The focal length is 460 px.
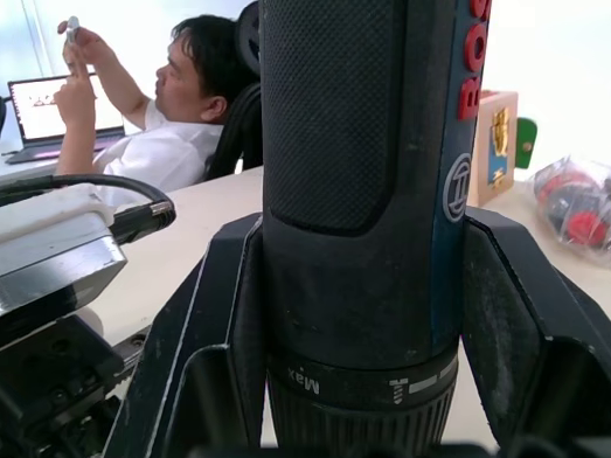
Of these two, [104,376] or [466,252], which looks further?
[104,376]

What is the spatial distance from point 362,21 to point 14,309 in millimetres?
109

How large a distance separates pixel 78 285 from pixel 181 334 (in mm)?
75

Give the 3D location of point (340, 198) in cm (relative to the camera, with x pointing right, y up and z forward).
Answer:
(0.6, 0.5, 7.1)

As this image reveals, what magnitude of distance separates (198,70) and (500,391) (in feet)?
2.964

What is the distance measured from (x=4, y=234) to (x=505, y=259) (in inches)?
4.52

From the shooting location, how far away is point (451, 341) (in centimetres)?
8.4

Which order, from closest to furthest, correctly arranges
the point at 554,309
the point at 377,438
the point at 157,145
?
the point at 554,309
the point at 377,438
the point at 157,145

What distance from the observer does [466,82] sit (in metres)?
0.068

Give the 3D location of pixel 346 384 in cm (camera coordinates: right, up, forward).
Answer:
(0.7, -2.8, 8.2)

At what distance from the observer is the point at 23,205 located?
11.8 cm

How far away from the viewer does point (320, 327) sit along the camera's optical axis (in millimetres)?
79

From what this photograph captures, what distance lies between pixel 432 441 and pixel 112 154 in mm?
903

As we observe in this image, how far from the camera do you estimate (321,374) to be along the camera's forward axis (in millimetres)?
83

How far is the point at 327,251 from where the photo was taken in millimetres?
74

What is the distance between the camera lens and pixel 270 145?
7.7cm

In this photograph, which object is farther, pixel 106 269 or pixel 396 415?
pixel 106 269

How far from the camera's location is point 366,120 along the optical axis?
6.6 cm

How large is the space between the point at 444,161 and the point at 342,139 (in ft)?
0.053

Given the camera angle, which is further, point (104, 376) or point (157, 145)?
point (157, 145)

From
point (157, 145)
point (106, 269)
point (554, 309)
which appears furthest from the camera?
point (157, 145)

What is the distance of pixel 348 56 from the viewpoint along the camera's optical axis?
64 millimetres

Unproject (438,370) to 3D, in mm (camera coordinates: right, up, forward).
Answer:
(24, -26, 83)
